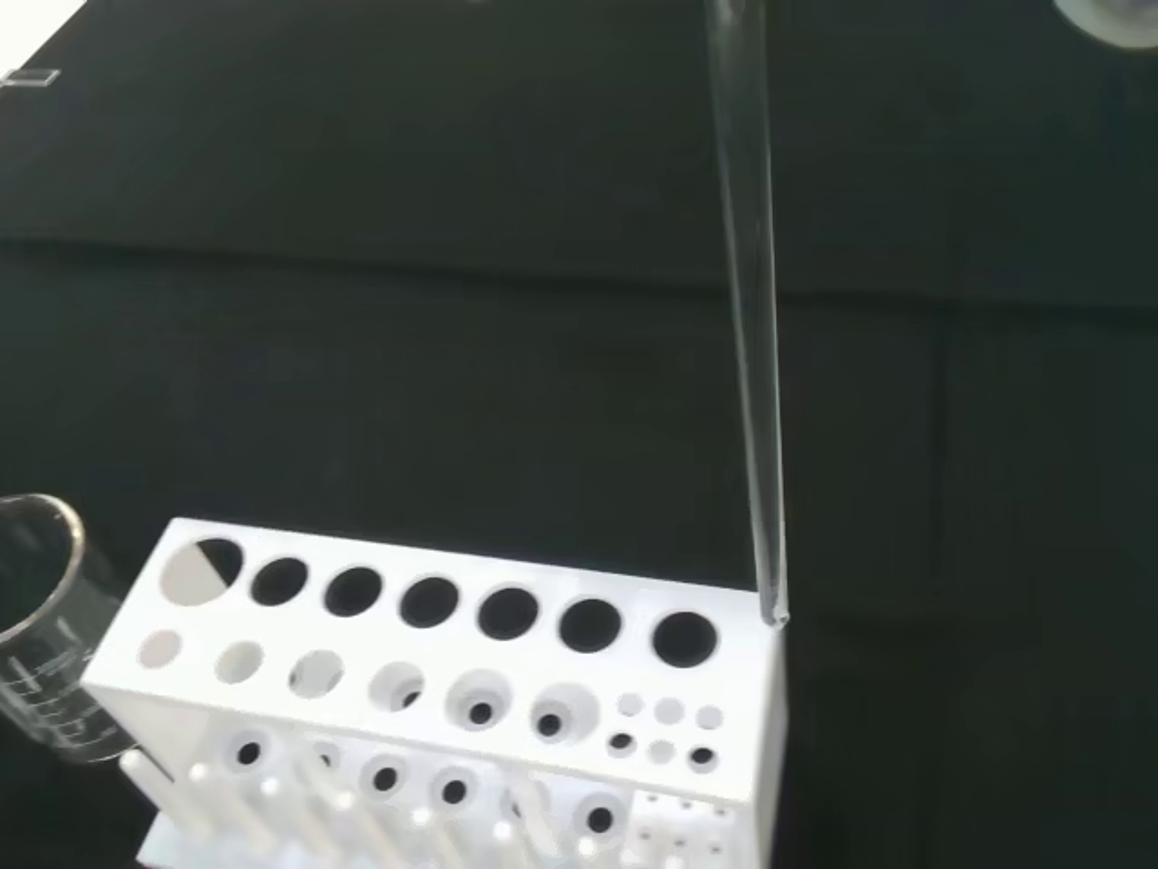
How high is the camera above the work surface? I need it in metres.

0.406

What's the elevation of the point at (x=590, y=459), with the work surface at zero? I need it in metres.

0.000

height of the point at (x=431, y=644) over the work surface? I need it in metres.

0.088

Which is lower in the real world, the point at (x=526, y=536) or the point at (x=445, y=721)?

point at (x=526, y=536)

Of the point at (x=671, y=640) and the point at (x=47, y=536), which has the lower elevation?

point at (x=671, y=640)

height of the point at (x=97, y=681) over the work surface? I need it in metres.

0.086

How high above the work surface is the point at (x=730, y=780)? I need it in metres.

0.089

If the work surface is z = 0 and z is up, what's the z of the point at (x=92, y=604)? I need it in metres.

0.078

